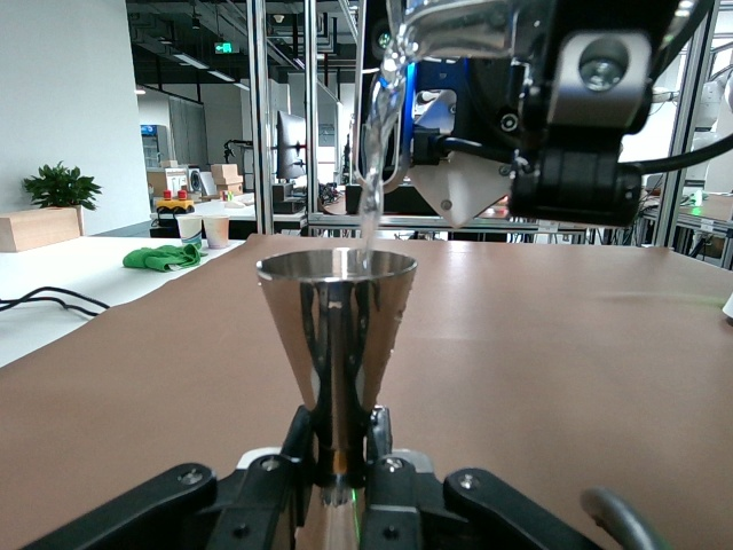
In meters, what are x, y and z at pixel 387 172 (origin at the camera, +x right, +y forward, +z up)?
(0.010, 0.259, 0.063)

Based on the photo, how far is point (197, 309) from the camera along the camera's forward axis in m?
0.70

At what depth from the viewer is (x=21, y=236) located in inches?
45.89

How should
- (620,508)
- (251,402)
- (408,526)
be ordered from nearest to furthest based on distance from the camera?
(408,526), (620,508), (251,402)

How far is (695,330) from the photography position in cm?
63.8

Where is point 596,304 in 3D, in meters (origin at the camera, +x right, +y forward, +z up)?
(0.386, 0.753, -0.041)

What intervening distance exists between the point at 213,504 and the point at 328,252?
0.274 feet

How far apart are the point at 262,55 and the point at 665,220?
3.962 ft

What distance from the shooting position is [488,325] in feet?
2.13

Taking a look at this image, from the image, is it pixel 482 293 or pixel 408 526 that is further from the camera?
pixel 482 293

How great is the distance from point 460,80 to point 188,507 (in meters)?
0.22

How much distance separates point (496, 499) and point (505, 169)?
7.41 inches

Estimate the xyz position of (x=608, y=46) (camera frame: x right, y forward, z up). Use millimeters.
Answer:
(71, 131, 70)

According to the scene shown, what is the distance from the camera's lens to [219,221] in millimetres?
1234

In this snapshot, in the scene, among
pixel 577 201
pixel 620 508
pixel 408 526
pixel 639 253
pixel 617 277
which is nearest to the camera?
pixel 408 526

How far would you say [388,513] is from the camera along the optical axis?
0.315 feet

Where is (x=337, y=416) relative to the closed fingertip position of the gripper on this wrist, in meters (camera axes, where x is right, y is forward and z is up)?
(0.000, -0.027, 0.020)

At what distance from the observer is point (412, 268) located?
0.417 ft

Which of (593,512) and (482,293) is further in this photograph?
(482,293)

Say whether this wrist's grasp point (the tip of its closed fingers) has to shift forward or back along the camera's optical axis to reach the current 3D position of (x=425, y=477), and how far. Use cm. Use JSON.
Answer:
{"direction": "back", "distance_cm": 4.4}

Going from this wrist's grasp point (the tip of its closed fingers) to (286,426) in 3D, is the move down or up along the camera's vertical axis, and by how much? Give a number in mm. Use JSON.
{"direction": "down", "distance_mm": 70}

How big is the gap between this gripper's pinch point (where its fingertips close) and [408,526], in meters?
0.08

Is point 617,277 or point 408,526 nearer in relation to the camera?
point 408,526

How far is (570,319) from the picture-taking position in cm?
68.2

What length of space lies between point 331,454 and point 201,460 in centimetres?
25.8

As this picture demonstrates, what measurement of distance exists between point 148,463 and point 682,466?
1.391 feet

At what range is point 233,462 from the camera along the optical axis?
35.1 centimetres
